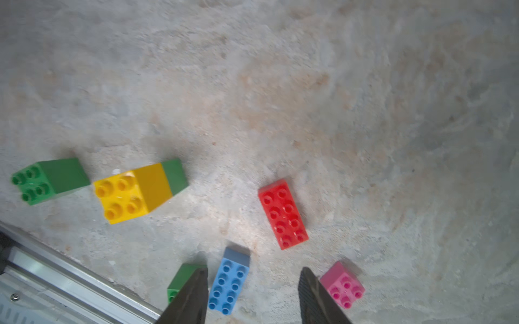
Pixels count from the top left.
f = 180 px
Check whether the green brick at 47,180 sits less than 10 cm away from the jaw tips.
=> no
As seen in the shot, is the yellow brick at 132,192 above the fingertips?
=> yes
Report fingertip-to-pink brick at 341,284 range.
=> 15.8 cm
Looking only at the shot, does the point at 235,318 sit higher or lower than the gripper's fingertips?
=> lower
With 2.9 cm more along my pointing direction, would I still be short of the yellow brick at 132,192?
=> yes
